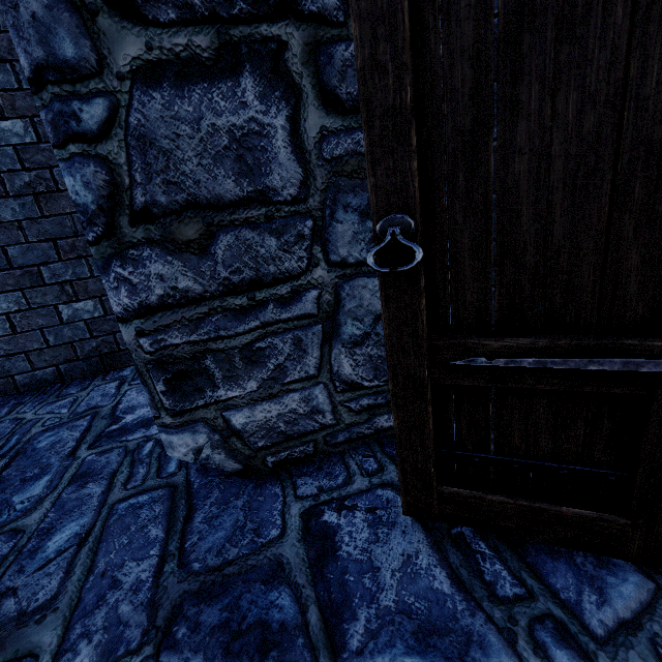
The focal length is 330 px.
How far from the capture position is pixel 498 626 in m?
0.92

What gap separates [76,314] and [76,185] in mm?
2562

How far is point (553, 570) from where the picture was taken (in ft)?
3.36

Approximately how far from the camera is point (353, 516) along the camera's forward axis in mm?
1316

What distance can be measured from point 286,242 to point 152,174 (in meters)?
0.50

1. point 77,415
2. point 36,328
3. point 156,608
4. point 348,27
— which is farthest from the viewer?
point 36,328

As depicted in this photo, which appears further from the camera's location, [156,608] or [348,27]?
[348,27]

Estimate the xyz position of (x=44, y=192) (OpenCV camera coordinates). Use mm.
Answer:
(-2445, -1181, 2830)

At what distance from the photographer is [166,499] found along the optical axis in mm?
1561

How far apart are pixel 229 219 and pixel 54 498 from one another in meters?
1.69

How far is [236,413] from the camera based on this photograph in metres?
1.45

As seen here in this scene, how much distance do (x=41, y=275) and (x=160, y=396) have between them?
261cm

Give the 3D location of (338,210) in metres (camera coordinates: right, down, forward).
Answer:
(0.03, -0.49, 1.35)

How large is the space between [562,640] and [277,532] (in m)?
0.92

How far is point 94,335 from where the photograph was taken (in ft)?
10.6

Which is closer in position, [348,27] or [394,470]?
[348,27]

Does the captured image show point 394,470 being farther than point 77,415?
No

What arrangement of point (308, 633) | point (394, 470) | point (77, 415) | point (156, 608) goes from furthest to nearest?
point (77, 415), point (394, 470), point (156, 608), point (308, 633)

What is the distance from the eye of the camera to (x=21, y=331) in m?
3.04

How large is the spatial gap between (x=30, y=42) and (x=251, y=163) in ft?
2.27

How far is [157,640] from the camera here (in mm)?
1006

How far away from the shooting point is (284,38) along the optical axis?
3.75 ft

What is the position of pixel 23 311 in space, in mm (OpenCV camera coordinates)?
(-2795, -174, 3006)
